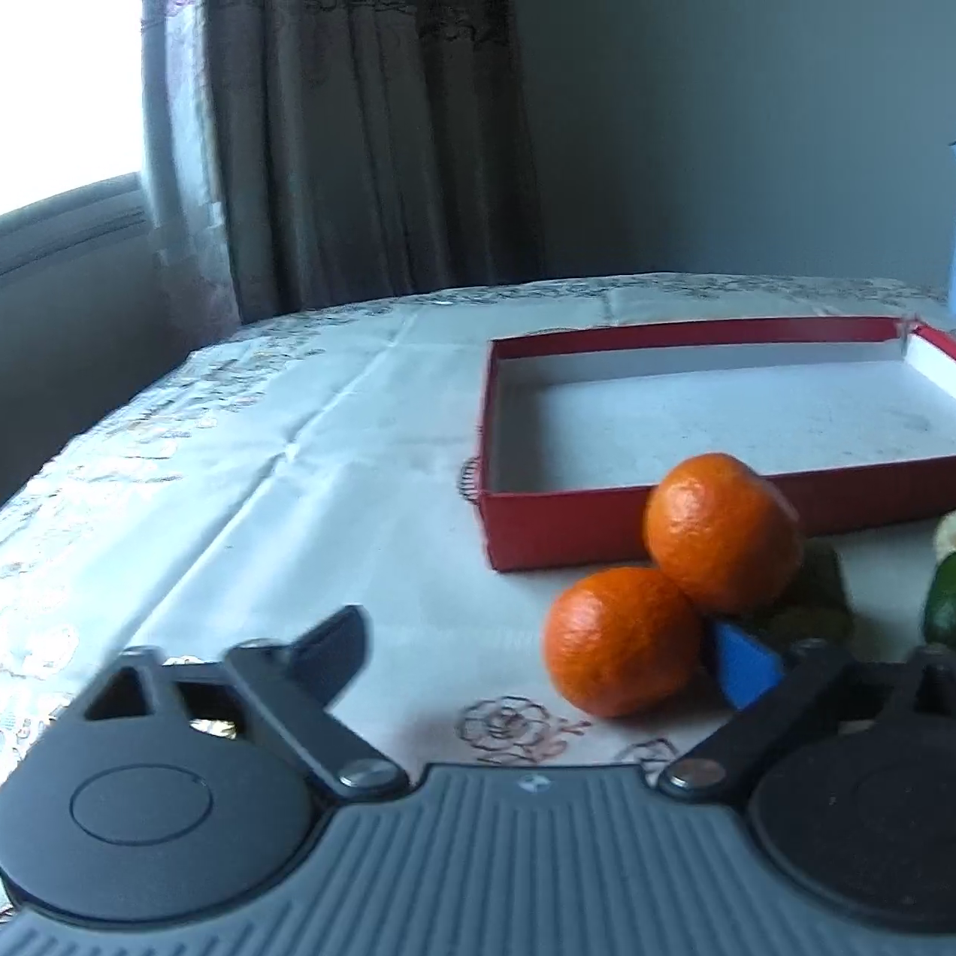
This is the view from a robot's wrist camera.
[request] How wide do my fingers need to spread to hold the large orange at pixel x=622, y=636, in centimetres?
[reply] I'd say 4.0 cm.
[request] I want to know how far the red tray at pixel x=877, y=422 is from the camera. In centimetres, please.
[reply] About 28.5 cm.
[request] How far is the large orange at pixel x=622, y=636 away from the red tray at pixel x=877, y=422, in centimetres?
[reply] Best guess: 24.8 cm.
